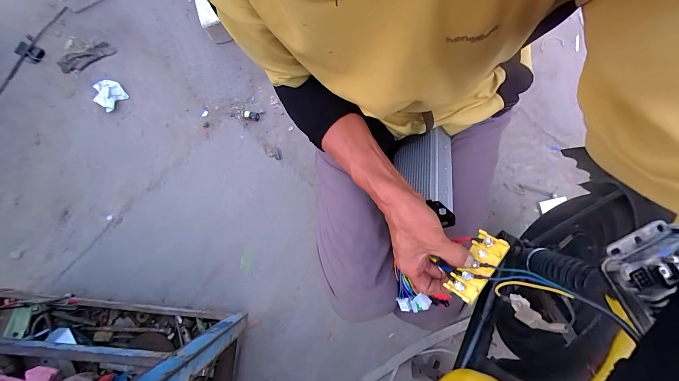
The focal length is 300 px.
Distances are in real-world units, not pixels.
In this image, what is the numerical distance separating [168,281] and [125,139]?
468mm

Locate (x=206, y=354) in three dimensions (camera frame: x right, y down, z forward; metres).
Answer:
(-0.235, 0.291, 0.536)

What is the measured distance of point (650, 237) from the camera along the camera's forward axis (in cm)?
29.7

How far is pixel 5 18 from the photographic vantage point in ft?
3.281

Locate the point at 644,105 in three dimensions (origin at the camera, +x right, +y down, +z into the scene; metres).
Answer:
(0.162, -0.045, 0.160)

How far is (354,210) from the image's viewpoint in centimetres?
46.5

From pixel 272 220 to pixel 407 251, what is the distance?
607 millimetres

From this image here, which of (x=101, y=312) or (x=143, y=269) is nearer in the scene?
(x=101, y=312)

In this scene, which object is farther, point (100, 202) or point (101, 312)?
point (100, 202)

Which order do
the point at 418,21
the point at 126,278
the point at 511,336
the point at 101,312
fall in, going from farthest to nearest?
the point at 126,278, the point at 101,312, the point at 511,336, the point at 418,21

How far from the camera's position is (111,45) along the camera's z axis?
1.012m

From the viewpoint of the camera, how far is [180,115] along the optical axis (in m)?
0.969

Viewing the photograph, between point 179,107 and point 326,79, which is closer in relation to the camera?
point 326,79

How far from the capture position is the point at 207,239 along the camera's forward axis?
90.5 centimetres

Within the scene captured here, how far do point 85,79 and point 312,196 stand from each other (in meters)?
0.847

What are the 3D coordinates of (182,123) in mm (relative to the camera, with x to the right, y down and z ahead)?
(-498, -212, 964)

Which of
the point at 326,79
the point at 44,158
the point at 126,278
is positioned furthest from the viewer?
the point at 44,158

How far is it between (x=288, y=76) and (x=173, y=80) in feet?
2.545

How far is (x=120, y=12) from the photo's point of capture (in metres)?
1.009

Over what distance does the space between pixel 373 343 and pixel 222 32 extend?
1029 mm

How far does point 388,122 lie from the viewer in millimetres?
476

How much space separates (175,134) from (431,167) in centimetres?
83.7

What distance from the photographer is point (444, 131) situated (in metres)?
0.520
